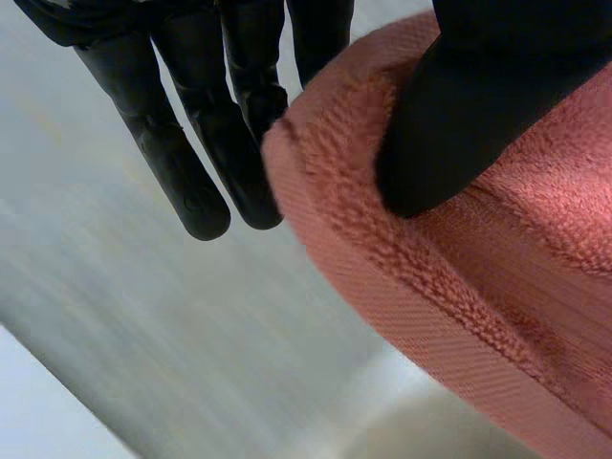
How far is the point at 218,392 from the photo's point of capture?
0.563 metres

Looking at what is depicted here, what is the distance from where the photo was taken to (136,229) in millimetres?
578

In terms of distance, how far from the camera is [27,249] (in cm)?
57.4

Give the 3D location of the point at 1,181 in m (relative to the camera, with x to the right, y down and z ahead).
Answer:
(-0.471, -0.079, 0.574)

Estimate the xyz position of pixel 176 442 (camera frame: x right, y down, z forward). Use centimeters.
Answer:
(-19.5, 31.4, 55.6)

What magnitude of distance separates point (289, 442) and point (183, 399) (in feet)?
0.565

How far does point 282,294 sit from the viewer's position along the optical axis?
56.2cm

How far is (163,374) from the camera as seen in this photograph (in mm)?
568

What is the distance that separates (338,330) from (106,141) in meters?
0.461

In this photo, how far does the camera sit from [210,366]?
1.859 ft

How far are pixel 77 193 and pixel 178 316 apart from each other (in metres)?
0.247

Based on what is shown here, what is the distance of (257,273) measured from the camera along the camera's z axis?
56.8cm

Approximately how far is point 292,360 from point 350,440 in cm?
14.8

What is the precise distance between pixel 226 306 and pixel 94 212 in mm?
251

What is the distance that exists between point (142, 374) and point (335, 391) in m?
0.294

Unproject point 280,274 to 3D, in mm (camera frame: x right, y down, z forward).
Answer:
(-39, 63, 563)

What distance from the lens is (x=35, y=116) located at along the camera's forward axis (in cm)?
57.6

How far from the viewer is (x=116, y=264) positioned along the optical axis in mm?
574
